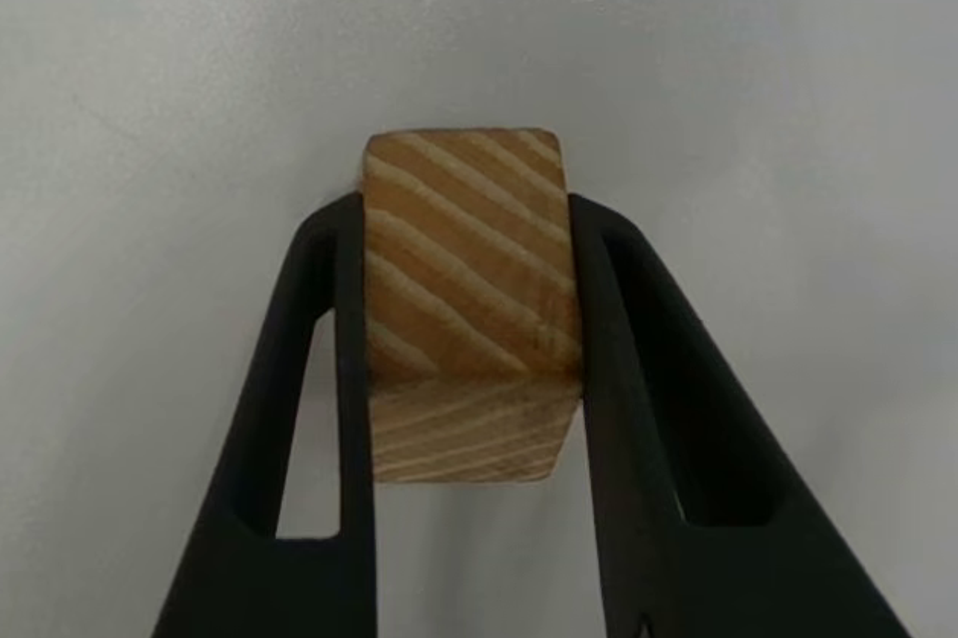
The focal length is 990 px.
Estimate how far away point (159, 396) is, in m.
0.135
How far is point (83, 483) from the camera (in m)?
0.137
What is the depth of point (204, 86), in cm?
12.6
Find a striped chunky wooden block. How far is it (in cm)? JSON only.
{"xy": [465, 195], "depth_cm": 11.5}
